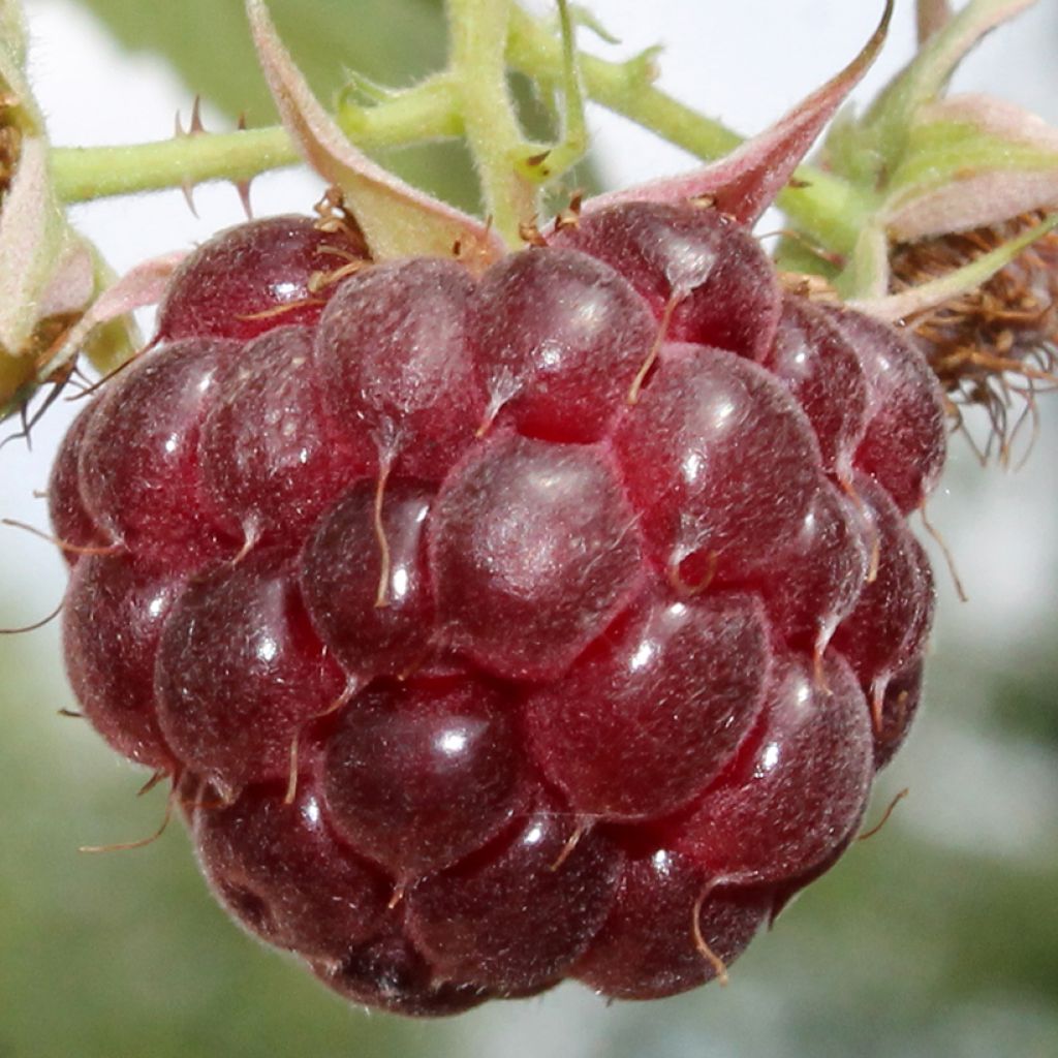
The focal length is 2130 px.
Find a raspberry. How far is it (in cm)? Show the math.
Pixel: (507, 597)
Endpoints: (75, 584), (932, 603)
Span in pixels = √((932 − 75)² + (603 − 584)²) = 857 px
Physical span ≈ 1.7 cm
Distance = focal length × physical span / span in pixels = 2130 × 1.7 / 857 = 4.2 cm
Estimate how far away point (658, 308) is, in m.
0.042
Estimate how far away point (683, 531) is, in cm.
3.9
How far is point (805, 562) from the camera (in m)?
0.041
